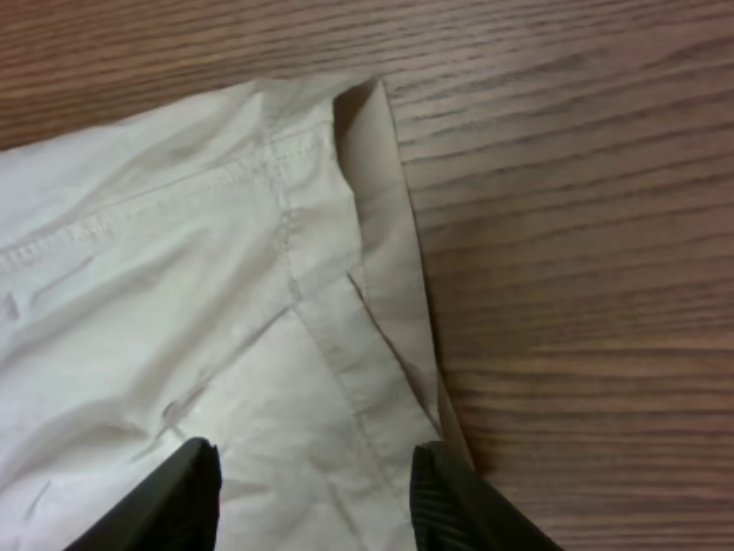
For this image, determine the depth of the surface at (614, 212).
[A] 230 millimeters [B] 1062 millimeters [C] 495 millimeters

[A] 230 millimeters

Please report the distance between the lens and the surface at (40, 127).
[A] 248 millimeters [B] 409 millimeters

[A] 248 millimeters

distance from camera to the surface at (192, 42)?
[A] 150 millimeters [B] 235 millimeters

[B] 235 millimeters

The surface at (458, 465) vs the surface at (375, 205): is the first one farther from the camera?
[A] Yes [B] No

[B] No

Camera-to-surface at (621, 418) range?
[A] 244 millimeters [B] 517 millimeters [C] 115 millimeters [D] 55 millimeters

[A] 244 millimeters

